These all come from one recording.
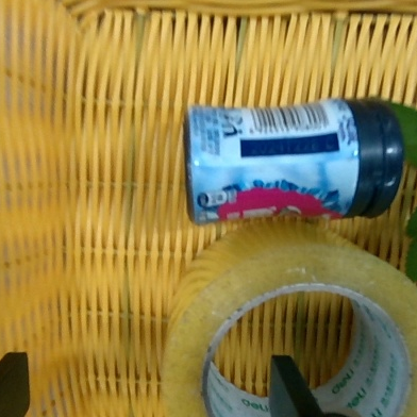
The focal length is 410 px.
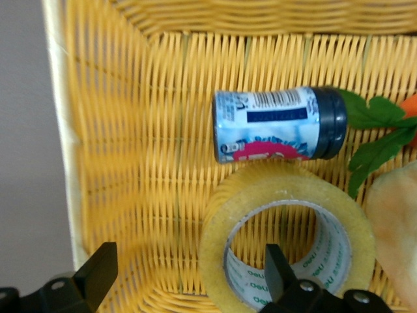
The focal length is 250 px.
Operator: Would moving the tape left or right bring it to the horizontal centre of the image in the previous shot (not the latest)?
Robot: left
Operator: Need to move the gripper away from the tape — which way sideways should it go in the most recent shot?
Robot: left
